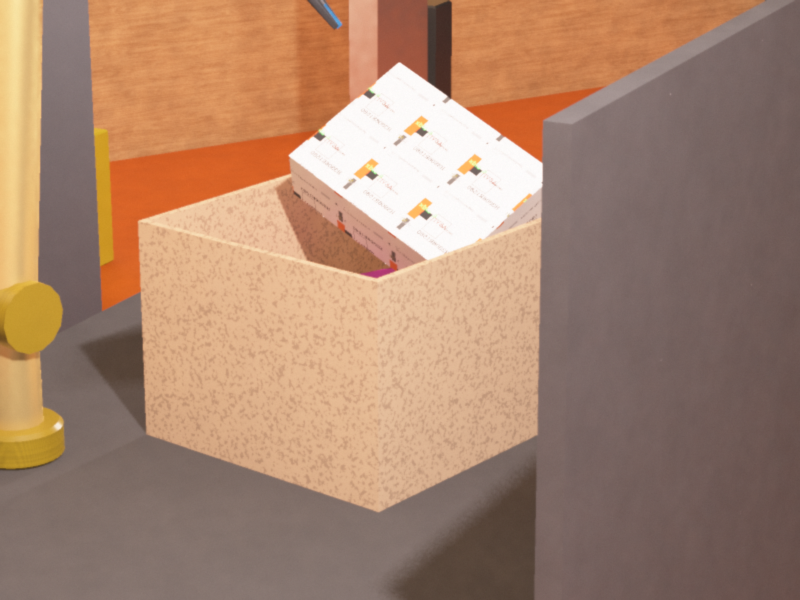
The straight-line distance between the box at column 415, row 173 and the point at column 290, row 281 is 0.2 m.
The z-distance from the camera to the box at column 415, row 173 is 2.3 m.
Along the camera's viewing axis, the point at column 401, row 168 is 2.3 m out.
